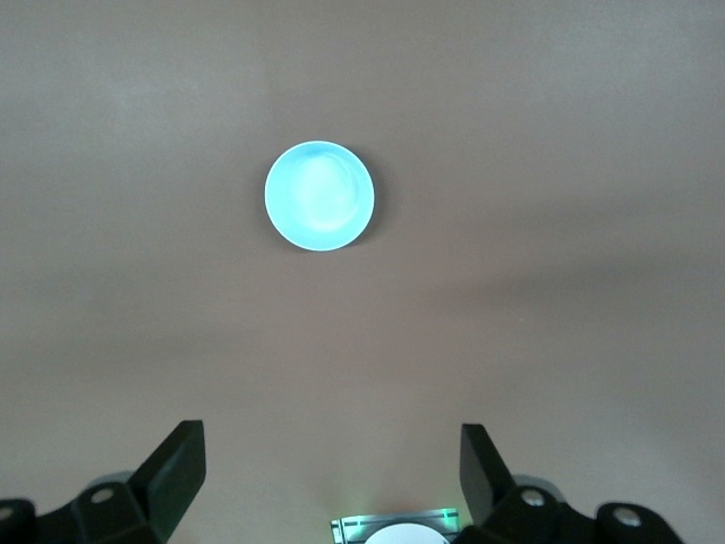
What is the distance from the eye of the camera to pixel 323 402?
0.611 metres

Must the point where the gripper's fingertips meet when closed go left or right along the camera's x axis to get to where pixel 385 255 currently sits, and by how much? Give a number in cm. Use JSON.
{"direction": "right", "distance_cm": 3.6}

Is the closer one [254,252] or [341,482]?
[254,252]

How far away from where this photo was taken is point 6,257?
1.796 ft

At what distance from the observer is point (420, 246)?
0.542 metres

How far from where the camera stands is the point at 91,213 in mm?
530

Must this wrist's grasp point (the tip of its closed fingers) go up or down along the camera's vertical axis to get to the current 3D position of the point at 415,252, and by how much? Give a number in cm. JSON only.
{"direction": "up", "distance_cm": 8.6}

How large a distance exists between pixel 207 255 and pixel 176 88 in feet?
0.637

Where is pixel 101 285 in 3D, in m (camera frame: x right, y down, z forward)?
(-0.339, 0.014, 0.558)

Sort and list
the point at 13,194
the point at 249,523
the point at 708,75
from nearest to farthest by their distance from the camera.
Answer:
the point at 708,75
the point at 13,194
the point at 249,523

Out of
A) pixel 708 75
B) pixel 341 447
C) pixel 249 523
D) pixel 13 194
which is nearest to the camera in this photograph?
pixel 708 75

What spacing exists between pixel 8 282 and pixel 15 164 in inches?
6.05

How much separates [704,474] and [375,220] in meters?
0.617

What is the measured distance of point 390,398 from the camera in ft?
1.994

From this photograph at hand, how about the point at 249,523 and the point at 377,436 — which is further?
the point at 249,523

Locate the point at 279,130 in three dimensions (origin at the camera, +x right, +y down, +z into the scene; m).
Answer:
(-0.099, -0.164, 0.501)

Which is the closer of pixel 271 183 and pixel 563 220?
pixel 271 183

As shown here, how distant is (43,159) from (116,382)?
0.989 feet

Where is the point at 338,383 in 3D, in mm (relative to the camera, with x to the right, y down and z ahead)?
(-37, 151, 601)

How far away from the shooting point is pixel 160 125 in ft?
1.638

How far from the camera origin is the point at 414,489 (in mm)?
656

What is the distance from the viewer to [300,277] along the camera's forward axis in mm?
555

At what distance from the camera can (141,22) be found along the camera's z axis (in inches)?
18.38

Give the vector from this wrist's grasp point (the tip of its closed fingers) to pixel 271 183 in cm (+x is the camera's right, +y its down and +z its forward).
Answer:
(-9.4, -16.1, 32.5)

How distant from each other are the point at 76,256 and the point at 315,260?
30.1cm

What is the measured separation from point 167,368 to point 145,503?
1.746 feet

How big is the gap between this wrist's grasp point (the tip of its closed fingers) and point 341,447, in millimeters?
508
